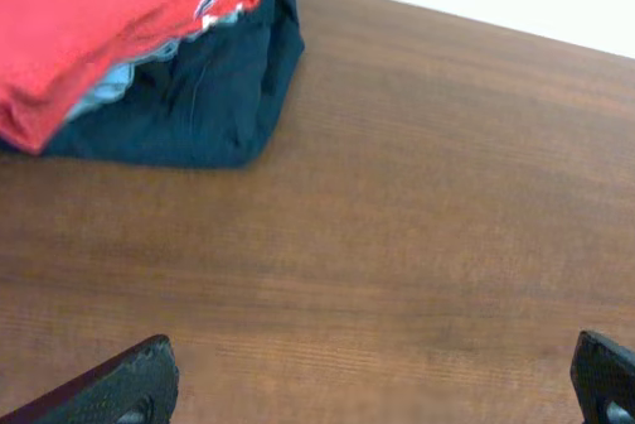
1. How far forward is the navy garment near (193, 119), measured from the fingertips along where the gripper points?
189 mm
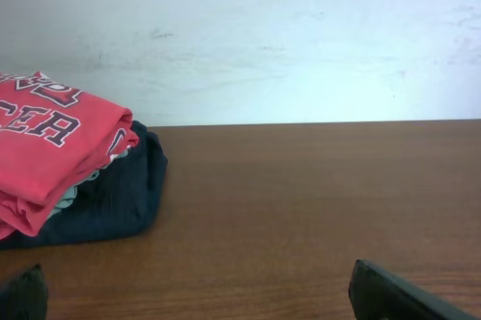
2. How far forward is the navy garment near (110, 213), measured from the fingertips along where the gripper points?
211 mm
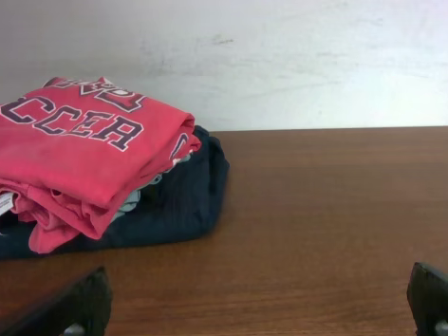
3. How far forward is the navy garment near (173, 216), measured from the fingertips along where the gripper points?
211 mm
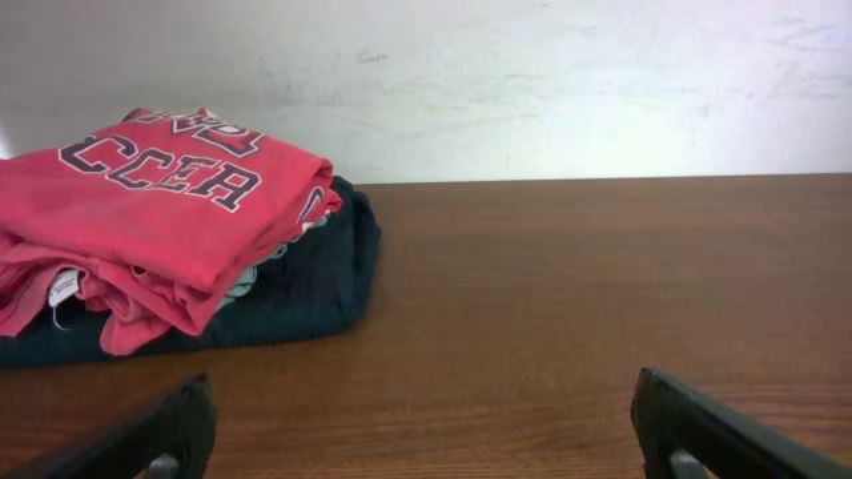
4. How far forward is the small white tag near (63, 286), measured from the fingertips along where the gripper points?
158 mm
